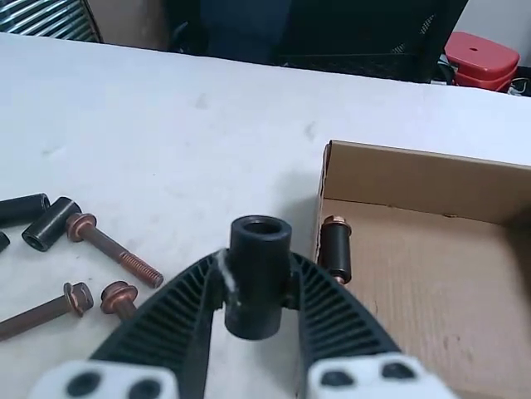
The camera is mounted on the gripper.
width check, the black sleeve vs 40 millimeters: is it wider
no
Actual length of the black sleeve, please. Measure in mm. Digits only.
41
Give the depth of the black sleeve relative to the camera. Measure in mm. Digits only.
113
